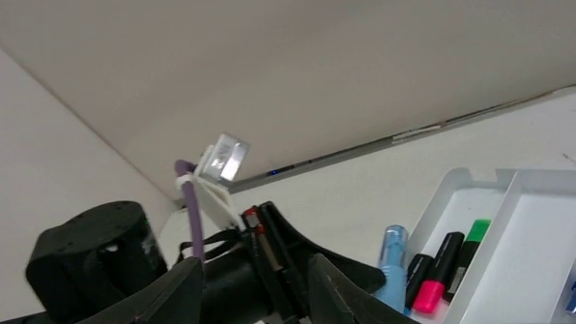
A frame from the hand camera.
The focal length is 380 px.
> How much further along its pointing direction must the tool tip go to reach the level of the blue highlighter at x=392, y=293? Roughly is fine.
approx. 6 centimetres
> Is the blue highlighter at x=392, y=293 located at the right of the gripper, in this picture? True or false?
true
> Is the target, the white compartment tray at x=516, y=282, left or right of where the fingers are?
right
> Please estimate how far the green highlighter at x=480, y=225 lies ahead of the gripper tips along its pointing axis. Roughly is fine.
approx. 18 centimetres
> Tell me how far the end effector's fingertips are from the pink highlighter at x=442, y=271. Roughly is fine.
approx. 34 centimetres
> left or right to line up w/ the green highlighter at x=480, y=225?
right
